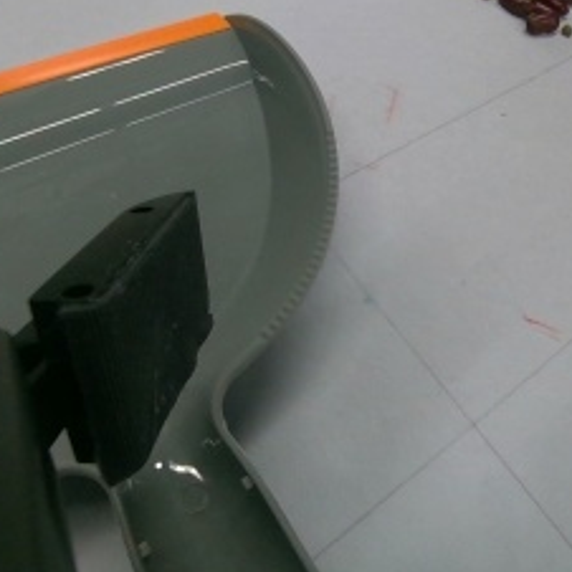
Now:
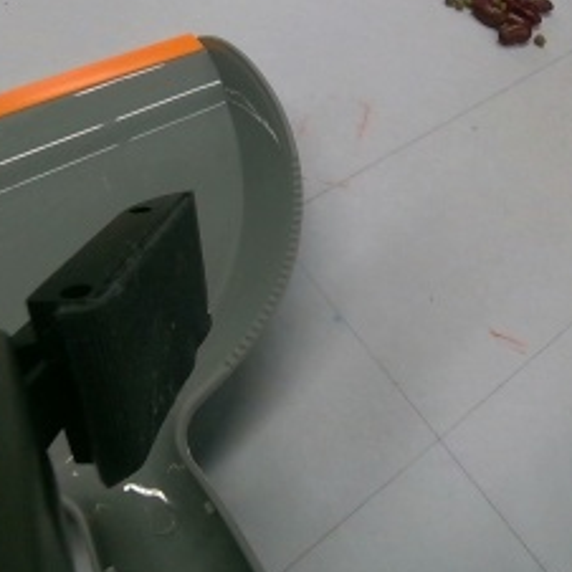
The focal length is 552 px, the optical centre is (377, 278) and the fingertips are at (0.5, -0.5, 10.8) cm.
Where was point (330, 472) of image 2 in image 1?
[365, 453]
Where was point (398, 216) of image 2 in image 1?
[428, 199]
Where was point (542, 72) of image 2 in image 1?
[570, 61]
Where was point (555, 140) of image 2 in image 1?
out of view
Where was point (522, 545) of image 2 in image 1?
[561, 536]
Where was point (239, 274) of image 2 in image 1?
[267, 253]
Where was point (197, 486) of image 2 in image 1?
[234, 461]
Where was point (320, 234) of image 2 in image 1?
[349, 215]
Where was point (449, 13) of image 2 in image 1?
[475, 2]
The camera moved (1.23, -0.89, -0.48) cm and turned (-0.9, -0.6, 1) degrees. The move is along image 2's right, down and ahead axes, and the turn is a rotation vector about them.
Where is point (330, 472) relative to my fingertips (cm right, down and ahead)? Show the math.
Same point in image 1: (365, 453)
Lens distortion: small
With the camera's turn undone = (365, 453) rotated by (0.9, 0.6, -1) degrees = (374, 444)
Disparity in x = 374 - 330 = 44 px
Pixels from centre = 374 - 377 = -3 px
Depth = (focal length * move right - pixels from centre * move ahead) / disparity = (552 * 1.23 - (-3) * (-0.48)) / 44 = (678.96 - 1.44) / 44 = 677.52 / 44 = 15.4 cm
Right of the camera = (x - centre x) * depth / focal length = (330 - 377) * 15.4 / 552 = -1.3 cm
Down from the camera = (y - centre y) * depth / focal length = (472 - 278) * 15.4 / 552 = 5.4 cm
Offset = (right, down, depth) - fingertips = (-1.3, 5.4, 15.4) - (0.5, -0.5, 10.8) = (-1.8, 5.9, 4.6) cm
Between the fingers? no
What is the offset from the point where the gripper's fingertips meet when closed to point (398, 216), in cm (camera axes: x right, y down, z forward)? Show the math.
Same point in image 1: (428, 199)
Lens distortion: small
With the camera's turn undone = (428, 199) rotated by (0.9, 0.6, -1) degrees = (432, 189)
Disparity in x = 432 - 398 = 34 px
Pixels from centre = 432 - 377 = 55 px
Depth = (focal length * move right - pixels from centre * move ahead) / disparity = (552 * 1.23 - 55 * (-0.48)) / 34 = (678.96 - (-26.4)) / 34 = 705.36 / 34 = 20.7 cm
Right of the camera = (x - centre x) * depth / focal length = (398 - 377) * 20.7 / 552 = 0.8 cm
Down from the camera = (y - centre y) * depth / focal length = (216 - 278) * 20.7 / 552 = -2.3 cm
Offset = (right, down, depth) - fingertips = (0.8, -2.3, 20.7) - (0.5, -0.5, 10.8) = (0.3, -1.8, 9.9) cm
Between the fingers? no
